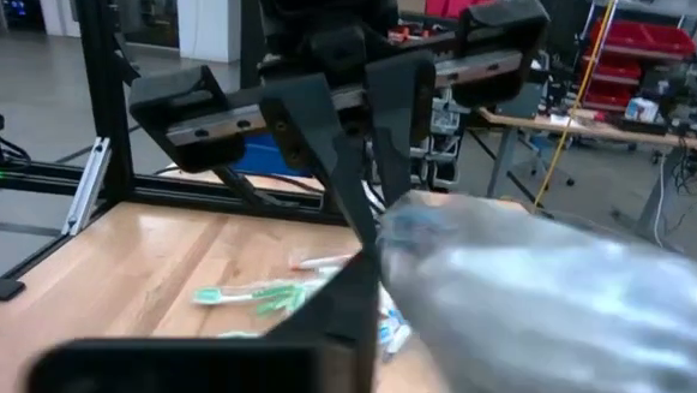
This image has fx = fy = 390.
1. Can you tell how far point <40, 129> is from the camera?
10.2 feet
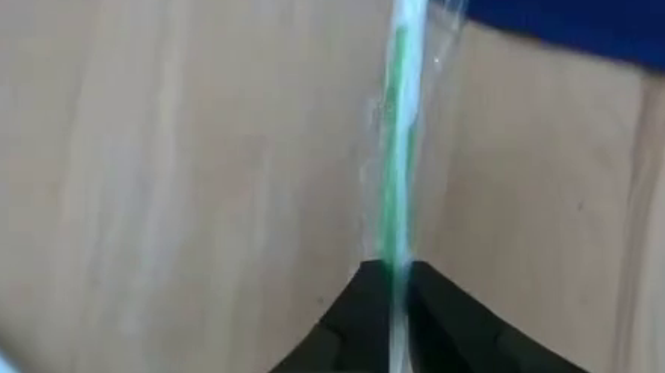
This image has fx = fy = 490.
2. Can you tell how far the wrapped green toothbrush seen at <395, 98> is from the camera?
0.4 feet
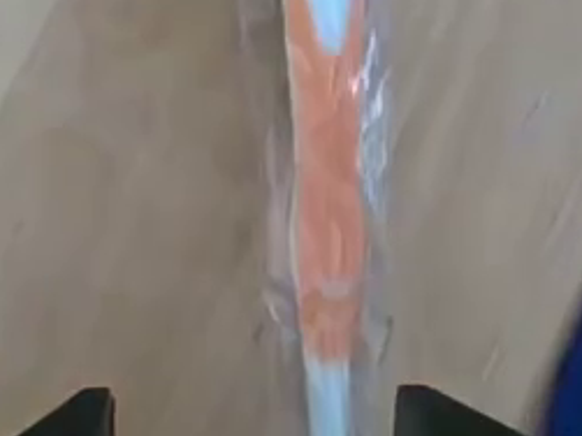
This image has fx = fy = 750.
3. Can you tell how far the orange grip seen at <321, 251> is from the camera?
0.4 feet
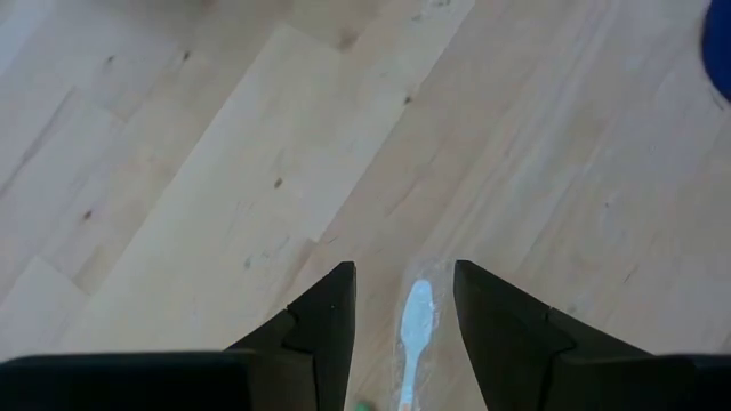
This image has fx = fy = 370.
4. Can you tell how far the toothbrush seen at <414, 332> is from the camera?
0.6 feet
